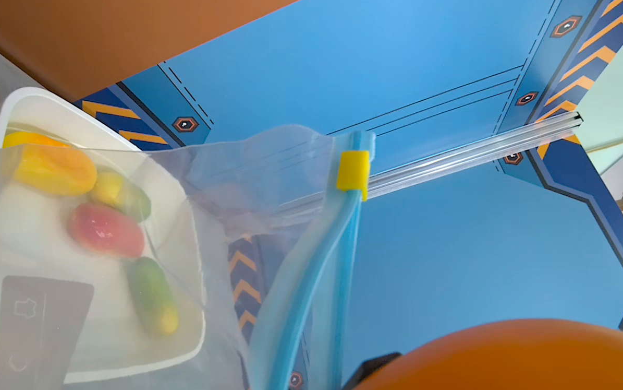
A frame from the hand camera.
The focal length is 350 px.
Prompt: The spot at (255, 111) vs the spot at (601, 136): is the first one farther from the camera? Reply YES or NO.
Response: NO

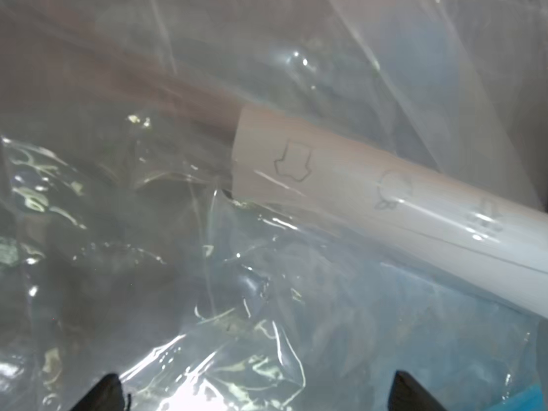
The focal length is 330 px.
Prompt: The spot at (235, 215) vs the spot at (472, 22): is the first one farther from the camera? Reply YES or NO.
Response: NO

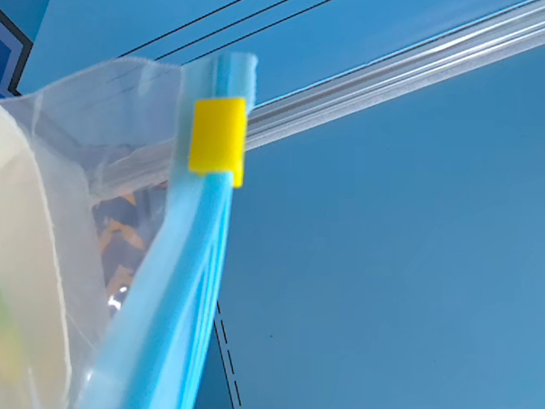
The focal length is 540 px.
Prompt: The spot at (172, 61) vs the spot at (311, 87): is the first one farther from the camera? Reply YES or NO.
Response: NO

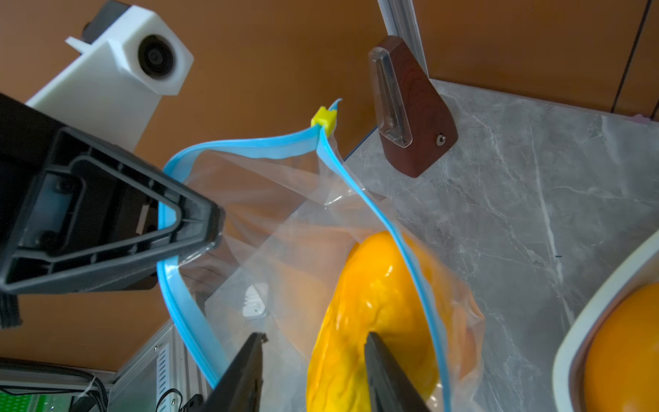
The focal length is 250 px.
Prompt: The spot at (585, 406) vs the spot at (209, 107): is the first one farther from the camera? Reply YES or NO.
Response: NO

